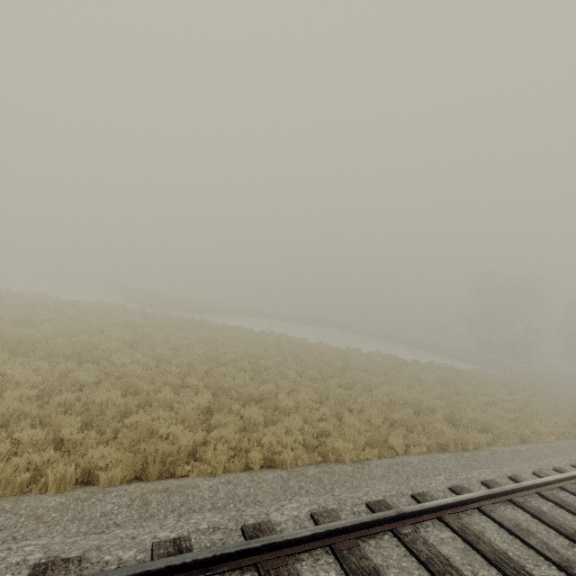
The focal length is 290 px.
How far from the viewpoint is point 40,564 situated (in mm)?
2850

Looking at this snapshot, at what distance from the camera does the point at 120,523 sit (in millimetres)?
3719

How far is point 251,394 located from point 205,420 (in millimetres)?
1875

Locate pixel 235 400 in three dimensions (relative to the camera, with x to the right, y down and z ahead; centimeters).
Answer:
(-173, 369, 948)

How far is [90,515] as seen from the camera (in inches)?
148

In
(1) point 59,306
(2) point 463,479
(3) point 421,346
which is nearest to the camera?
(2) point 463,479

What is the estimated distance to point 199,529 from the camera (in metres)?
3.68

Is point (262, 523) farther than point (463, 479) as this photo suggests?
No

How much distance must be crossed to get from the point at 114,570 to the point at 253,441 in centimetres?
430

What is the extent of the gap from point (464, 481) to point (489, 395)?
13.1m

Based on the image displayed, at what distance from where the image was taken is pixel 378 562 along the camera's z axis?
3691 mm

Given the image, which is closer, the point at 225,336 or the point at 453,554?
the point at 453,554

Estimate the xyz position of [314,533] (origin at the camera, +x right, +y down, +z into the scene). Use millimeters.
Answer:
(339, 3132, 3678)

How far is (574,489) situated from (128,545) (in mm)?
9194

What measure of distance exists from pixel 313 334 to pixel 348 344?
17.3 ft

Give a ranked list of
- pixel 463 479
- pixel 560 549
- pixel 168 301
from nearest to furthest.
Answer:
pixel 560 549, pixel 463 479, pixel 168 301

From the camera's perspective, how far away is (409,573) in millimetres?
3619

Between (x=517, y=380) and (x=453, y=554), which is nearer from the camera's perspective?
(x=453, y=554)

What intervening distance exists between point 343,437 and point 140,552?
5.21 m

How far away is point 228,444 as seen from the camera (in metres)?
6.27

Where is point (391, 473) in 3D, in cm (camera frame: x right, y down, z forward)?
(222, 398, 616)
